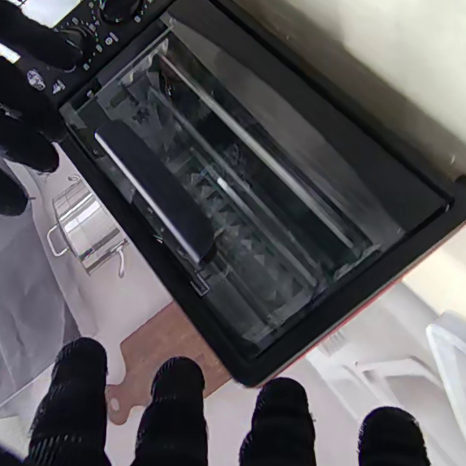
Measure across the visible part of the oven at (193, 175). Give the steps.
True size ≈ 17.0 cm
Opposite edges: (125, 232), (315, 75)
Apparent size = √((315 − 125)² + (232 − 75)²) = 246 px
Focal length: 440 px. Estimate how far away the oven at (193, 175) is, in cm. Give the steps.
Distance from the camera = focal length × true size / apparent size = 440 × 17.0 / 246 = 30.4 cm
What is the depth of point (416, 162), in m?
0.269
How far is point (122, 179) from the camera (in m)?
0.321
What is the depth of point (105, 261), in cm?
76.5
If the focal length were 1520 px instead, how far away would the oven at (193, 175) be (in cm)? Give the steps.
Distance from the camera = focal length × true size / apparent size = 1520 × 17.0 / 246 = 105.0 cm
